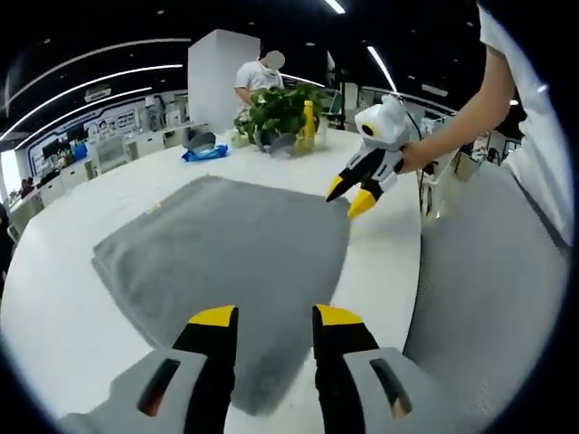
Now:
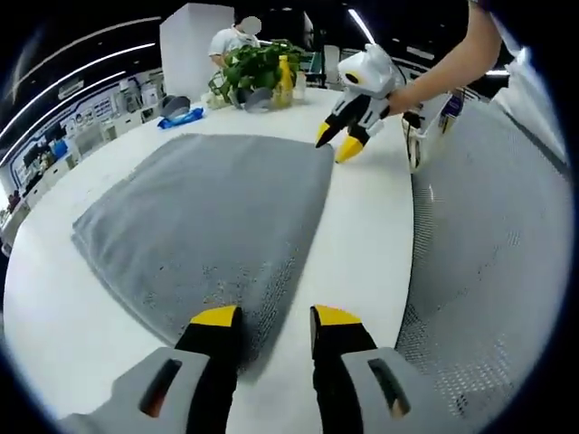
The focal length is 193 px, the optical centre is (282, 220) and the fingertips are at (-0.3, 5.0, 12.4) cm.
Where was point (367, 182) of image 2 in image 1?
[379, 246]
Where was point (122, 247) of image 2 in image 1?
[147, 286]
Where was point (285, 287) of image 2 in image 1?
[299, 341]
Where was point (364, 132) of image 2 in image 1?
[377, 185]
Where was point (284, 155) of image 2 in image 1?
[305, 214]
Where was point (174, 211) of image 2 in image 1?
[196, 255]
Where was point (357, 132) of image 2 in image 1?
[371, 185]
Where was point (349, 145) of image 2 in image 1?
[361, 198]
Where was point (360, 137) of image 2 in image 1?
[373, 191]
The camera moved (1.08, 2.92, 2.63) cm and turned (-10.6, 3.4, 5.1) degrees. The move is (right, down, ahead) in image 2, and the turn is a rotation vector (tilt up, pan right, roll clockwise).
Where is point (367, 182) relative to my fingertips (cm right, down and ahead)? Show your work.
Same point in image 1: (379, 246)
Lens distortion: too large to triangulate
Depth by eye ≈ 24.4 cm
Right of the camera ≈ 11.8 cm
Down from the camera ≈ -5.3 cm
From the fingertips = (right, down, depth) - fingertips = (11.8, -5.3, 24.4) - (-0.3, 5.0, 12.4) = (12.1, -10.3, 12.0) cm
Between the fingers? no
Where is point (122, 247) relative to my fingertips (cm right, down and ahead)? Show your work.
Same point in image 1: (147, 286)
Lens distortion: too large to triangulate
Depth by eye ≈ 15.7 cm
Right of the camera ≈ -17.8 cm
Down from the camera ≈ 3.0 cm
From the fingertips = (right, down, depth) - fingertips = (-17.8, 3.0, 15.7) - (-0.3, 5.0, 12.4) = (-17.5, -2.0, 3.3) cm
Between the fingers? no
